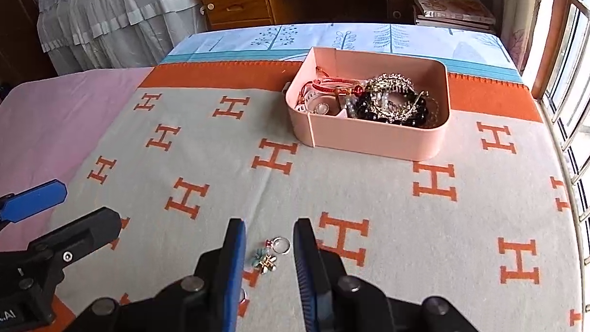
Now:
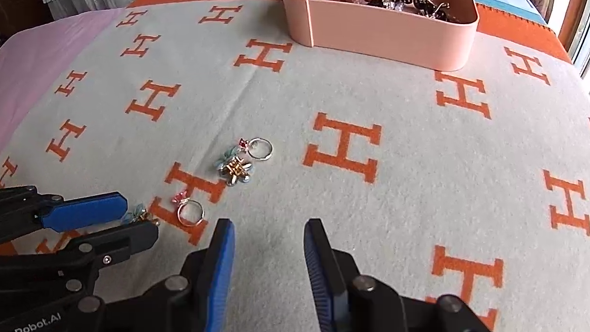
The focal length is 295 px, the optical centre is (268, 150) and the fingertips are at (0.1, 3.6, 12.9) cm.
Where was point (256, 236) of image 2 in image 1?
[284, 308]
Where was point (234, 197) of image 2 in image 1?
[266, 283]
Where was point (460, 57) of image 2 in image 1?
[435, 147]
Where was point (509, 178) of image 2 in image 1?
[467, 250]
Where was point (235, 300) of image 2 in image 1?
out of view
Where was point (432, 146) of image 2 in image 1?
[406, 233]
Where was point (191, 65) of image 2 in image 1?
[215, 164]
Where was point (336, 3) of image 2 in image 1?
[332, 117]
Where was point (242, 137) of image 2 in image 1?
[267, 238]
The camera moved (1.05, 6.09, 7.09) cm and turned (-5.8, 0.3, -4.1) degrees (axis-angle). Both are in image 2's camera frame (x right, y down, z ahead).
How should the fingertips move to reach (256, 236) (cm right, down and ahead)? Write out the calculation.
Same point in image 1: (284, 308)
Lens distortion: too large to triangulate
Estimated depth ≈ 16.0 cm
Right of the camera = (x − centre x) × depth ÷ focal length = (256 − 268) × 16.0 ÷ 295 = -0.7 cm
Down from the camera = (y − centre y) × depth ÷ focal length = (236 − 150) × 16.0 ÷ 295 = 4.7 cm
From the fingertips = (right, down, depth) − fingertips = (-0.7, 4.7, 16.0) − (0.1, 3.6, 12.9) = (-0.8, 1.1, 3.1) cm
Between the fingers? no
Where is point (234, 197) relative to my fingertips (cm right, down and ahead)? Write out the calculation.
Same point in image 1: (266, 283)
Lens distortion: too large to triangulate
Estimated depth ≈ 17.7 cm
Right of the camera = (x − centre x) × depth ÷ focal length = (234 − 268) × 17.7 ÷ 295 = -2.0 cm
Down from the camera = (y − centre y) × depth ÷ focal length = (197 − 150) × 17.7 ÷ 295 = 2.8 cm
From the fingertips = (right, down, depth) − fingertips = (-2.0, 2.8, 17.7) − (0.1, 3.6, 12.9) = (-2.1, -0.8, 4.8) cm
Between the fingers? no
